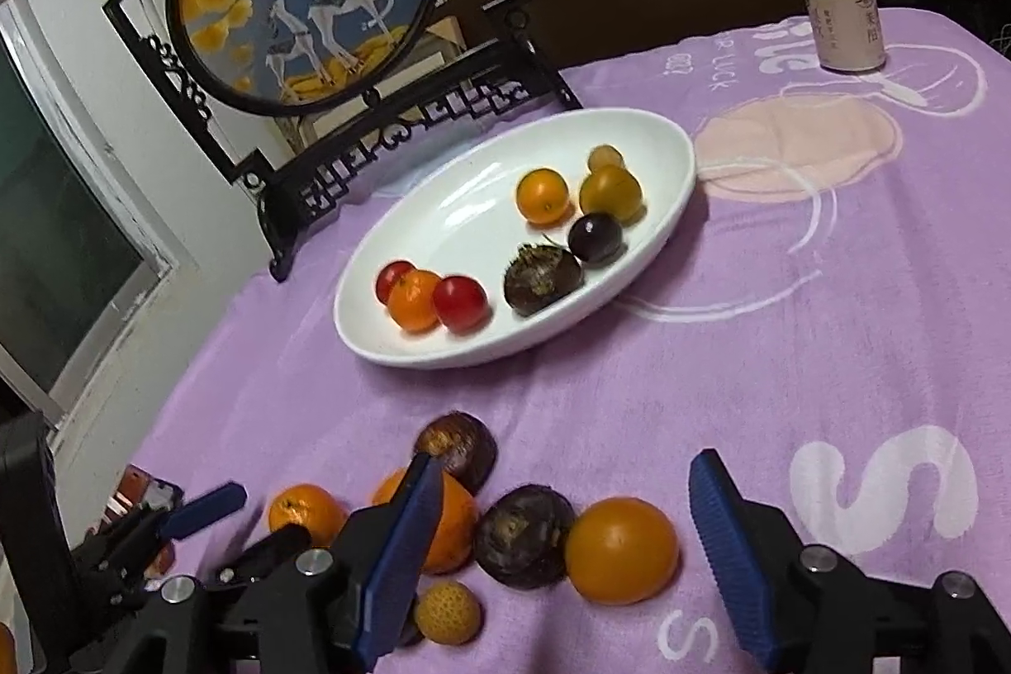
If a depth cutoff kept only the closer of the round yellow fruit at (450, 614) and the red cherry tomato at (459, 297), would the round yellow fruit at (450, 614) be kept? Yes
Suppose a radar at the camera lens pinged once. Would the echo off the red cherry tomato at (459, 297) arrive before the echo off the round yellow fruit at (450, 614)? No
With y growing downward, would a filter keeping objects whose y is smaller than the y of the red cherry tomato at (459, 297) keep the round yellow fruit at (450, 614)? No
If the robot must leave behind whichever item appears nearer the top of the photo, which of the round yellow fruit at (450, 614) or the red cherry tomato at (459, 297) does it take? The round yellow fruit
